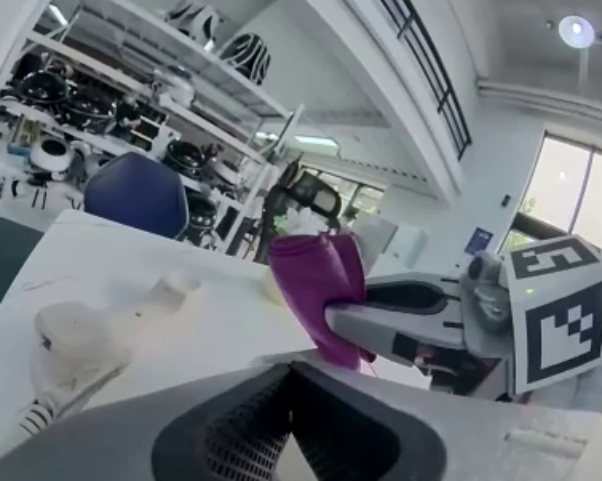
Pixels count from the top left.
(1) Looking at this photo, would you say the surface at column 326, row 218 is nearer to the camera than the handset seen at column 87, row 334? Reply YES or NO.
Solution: NO
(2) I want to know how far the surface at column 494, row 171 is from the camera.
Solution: about 3.34 metres
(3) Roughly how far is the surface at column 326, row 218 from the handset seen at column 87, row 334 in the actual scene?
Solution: about 1.29 metres
